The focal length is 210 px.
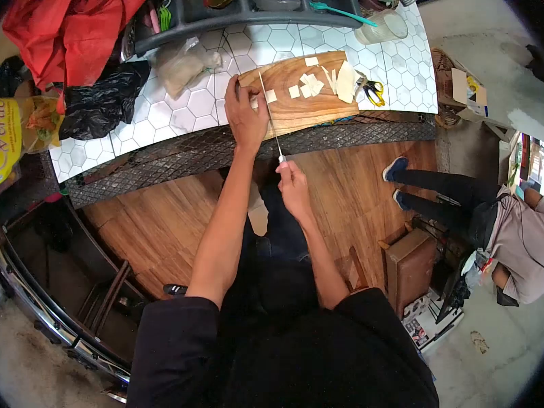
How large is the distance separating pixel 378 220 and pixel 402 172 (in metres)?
0.455

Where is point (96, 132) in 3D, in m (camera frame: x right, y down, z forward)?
(-0.412, -0.173, 0.341)

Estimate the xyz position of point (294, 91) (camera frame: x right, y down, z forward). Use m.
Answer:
(0.052, -0.248, 0.409)

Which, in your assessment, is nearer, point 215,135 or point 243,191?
point 243,191

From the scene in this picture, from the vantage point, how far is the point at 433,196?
155.6 cm

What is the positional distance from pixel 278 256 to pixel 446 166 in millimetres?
1884

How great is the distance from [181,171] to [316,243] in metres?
0.346

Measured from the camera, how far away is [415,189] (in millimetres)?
1530

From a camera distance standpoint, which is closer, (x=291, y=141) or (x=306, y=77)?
(x=306, y=77)

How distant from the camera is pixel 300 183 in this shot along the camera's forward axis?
411mm

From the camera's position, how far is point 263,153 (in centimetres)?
48.7

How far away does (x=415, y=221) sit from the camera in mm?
1645

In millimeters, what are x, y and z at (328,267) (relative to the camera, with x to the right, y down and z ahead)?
(110, 121, 375)

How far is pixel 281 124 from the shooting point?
43.6 cm

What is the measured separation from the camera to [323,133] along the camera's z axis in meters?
0.492

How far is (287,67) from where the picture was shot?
0.382 m

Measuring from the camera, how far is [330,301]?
1.189ft

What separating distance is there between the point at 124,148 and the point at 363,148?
1.393m

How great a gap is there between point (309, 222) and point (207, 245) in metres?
0.194

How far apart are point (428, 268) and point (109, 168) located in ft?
7.380
